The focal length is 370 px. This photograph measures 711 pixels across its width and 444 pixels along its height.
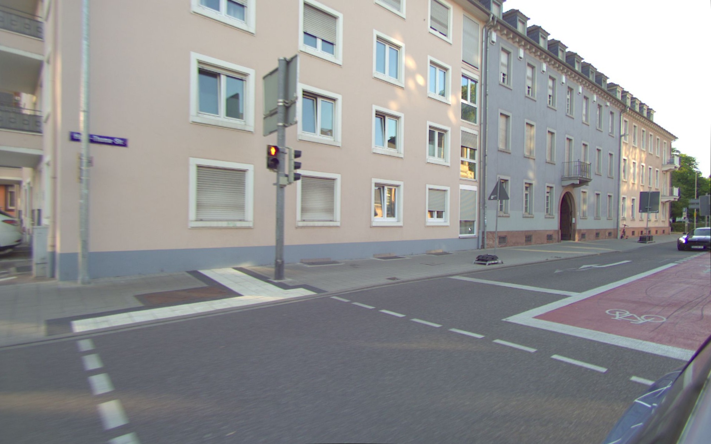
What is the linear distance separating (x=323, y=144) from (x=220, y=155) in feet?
11.4

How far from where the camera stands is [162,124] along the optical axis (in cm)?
896

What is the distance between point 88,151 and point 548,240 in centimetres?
2381

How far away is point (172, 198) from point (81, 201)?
1901mm

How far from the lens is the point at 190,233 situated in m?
9.40

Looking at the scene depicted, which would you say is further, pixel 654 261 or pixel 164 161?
pixel 654 261

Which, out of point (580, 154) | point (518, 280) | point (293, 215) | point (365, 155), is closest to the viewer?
point (518, 280)

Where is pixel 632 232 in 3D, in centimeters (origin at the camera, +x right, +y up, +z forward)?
(2622, -135, 3418)

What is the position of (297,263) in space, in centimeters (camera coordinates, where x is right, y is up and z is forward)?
(-161, -134, 1120)

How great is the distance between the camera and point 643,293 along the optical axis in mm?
7596

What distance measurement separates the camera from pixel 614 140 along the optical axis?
30.6 meters

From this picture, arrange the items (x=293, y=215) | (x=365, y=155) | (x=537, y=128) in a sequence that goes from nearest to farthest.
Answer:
(x=293, y=215)
(x=365, y=155)
(x=537, y=128)

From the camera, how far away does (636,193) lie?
3487 cm

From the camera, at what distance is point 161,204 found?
29.4 feet

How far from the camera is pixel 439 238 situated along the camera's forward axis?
16204mm

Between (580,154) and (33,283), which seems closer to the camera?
(33,283)

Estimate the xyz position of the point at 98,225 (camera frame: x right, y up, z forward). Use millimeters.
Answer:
(-5597, -170, 8155)

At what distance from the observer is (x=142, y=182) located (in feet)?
28.6

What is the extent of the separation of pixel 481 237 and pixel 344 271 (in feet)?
34.6

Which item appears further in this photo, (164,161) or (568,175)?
(568,175)

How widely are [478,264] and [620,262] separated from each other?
6.21m

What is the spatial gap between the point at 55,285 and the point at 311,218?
6.64 meters

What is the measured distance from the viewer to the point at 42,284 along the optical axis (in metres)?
7.34
